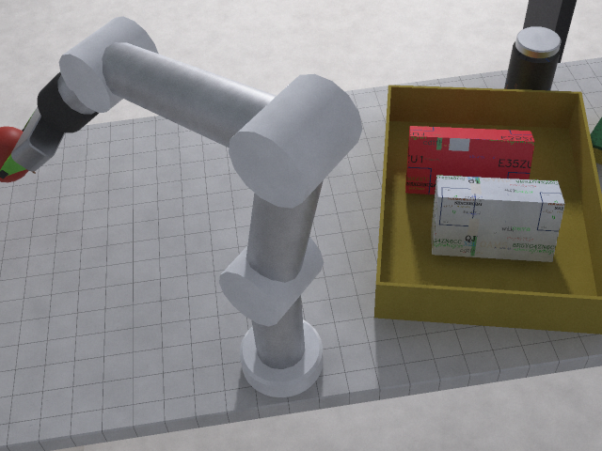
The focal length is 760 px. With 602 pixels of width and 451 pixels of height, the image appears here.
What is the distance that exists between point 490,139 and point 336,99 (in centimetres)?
51.2

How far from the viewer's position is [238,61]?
275.6 cm

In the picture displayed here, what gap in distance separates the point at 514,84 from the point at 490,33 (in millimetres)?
1668

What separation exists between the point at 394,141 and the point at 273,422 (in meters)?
0.87

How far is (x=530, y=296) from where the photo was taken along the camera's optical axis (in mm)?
940

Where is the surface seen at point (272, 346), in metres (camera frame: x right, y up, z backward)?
(-0.034, -0.143, -0.892)

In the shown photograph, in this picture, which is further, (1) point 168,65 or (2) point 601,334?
(2) point 601,334

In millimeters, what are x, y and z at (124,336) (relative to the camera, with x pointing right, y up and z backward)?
(-237, -150, -1012)

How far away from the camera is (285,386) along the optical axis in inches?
36.19

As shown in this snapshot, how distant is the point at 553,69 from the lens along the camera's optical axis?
1.21 metres

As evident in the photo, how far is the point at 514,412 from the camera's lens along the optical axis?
1.81 m

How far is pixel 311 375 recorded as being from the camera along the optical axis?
36.65 inches

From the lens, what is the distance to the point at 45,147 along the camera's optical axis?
93.3 centimetres

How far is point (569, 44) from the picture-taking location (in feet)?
8.97

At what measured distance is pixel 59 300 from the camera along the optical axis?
1.06 metres

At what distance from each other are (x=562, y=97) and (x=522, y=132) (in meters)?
0.14

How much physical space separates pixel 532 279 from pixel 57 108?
664mm

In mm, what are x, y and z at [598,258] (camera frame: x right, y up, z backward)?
(401, -45, -1023)

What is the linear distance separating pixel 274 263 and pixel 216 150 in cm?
52.3
